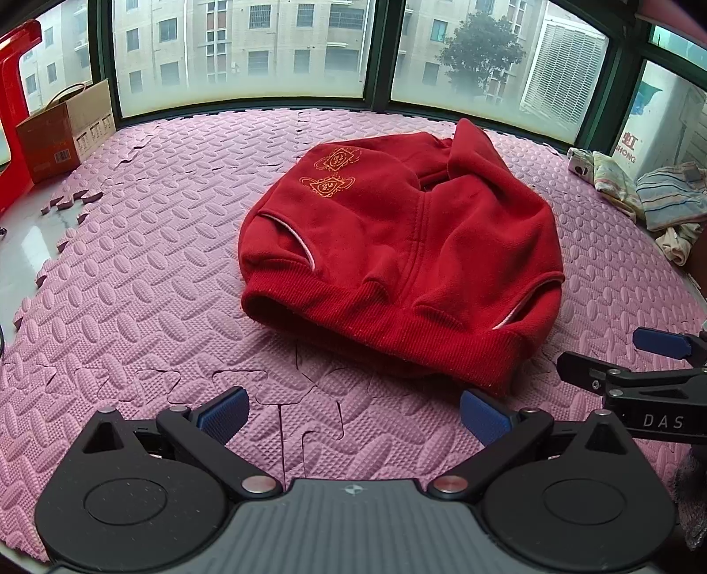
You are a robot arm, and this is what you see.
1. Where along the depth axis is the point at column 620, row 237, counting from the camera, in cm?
38.9 cm
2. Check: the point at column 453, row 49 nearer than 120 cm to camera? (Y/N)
Y
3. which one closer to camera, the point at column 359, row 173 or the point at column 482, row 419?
the point at column 482, row 419
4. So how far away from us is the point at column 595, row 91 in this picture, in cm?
55.8 cm
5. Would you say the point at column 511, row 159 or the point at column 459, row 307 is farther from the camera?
the point at column 511, row 159
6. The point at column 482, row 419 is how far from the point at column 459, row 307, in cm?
9.3 cm
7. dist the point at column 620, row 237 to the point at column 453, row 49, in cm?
51.7 cm
